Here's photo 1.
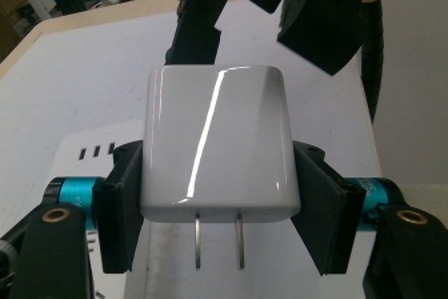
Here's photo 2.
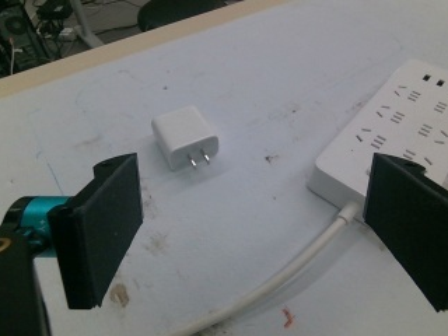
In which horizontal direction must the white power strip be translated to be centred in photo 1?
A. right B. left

A

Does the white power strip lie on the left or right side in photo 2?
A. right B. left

A

